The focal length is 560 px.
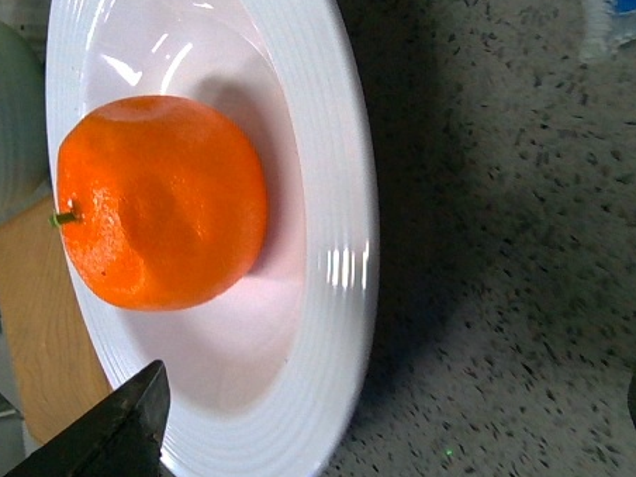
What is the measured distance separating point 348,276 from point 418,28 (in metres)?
0.07

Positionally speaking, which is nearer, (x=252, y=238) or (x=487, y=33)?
(x=487, y=33)

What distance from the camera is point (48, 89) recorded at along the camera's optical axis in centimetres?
26.1

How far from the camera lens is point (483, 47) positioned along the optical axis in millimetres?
130

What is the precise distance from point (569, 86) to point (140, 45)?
17.5 centimetres

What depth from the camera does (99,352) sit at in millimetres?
266

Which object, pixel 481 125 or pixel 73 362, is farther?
pixel 73 362

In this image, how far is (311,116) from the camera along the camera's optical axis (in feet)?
0.42

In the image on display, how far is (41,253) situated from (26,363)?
0.497 ft

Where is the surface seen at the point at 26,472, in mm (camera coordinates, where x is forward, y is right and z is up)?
(72, -37, -30)

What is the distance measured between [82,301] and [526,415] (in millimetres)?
215

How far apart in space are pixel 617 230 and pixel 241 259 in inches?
4.41

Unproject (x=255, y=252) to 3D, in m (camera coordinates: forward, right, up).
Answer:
(0.191, -0.021, -0.005)

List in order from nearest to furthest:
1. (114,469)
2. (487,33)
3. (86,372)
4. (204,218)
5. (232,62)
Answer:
(114,469) → (487,33) → (204,218) → (232,62) → (86,372)

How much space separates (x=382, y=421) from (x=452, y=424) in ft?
0.10

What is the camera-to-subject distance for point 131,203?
162 millimetres

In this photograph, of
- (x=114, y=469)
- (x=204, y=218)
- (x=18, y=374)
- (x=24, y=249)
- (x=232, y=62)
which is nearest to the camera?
(x=114, y=469)

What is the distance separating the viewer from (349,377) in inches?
5.14

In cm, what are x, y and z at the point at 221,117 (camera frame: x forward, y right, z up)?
(18.7, -3.2, 4.0)

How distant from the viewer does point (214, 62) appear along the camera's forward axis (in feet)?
0.69

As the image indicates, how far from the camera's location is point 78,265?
186mm

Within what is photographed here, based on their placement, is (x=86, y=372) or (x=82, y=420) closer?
(x=82, y=420)

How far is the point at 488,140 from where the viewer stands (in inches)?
5.24
